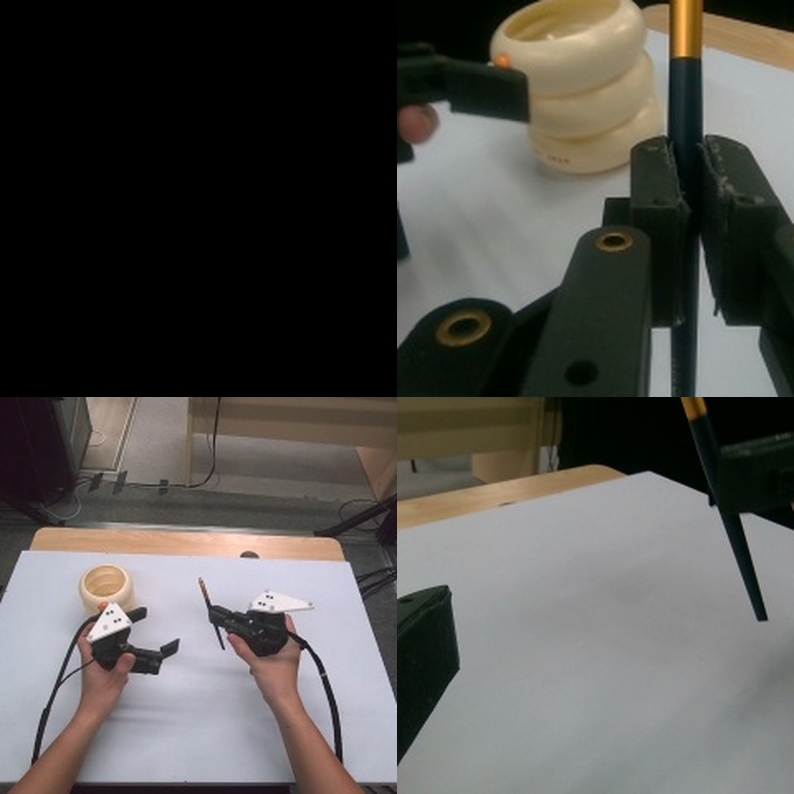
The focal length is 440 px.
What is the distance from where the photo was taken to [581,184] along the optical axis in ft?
1.024

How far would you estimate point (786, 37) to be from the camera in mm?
444

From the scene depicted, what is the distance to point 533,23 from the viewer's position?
0.301 m

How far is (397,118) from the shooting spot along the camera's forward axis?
0.199 meters

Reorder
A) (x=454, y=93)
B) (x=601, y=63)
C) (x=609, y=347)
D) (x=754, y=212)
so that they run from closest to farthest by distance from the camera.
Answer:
(x=609, y=347) → (x=754, y=212) → (x=454, y=93) → (x=601, y=63)

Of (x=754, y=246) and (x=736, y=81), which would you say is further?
(x=736, y=81)

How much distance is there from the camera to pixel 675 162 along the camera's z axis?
9.0cm

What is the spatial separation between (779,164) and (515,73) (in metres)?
0.177

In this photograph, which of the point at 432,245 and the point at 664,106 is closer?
the point at 432,245

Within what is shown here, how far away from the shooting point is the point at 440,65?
197 mm

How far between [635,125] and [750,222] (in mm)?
234

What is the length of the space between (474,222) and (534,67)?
116mm

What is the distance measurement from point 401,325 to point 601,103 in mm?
172

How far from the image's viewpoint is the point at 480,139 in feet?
1.280

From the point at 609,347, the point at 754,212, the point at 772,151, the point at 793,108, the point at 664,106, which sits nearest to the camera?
the point at 609,347

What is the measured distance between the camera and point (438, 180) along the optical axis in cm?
36.1

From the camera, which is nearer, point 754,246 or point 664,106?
point 754,246

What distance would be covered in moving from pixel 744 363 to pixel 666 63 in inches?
11.99

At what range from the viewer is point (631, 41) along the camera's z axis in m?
0.264

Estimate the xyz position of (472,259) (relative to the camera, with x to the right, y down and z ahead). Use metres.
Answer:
(-0.075, 0.037, 0.286)

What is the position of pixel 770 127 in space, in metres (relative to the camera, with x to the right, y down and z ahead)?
(0.128, -0.052, 0.306)

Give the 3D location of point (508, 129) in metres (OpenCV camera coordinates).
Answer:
(-0.074, -0.060, 0.392)

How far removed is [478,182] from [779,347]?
0.302 m
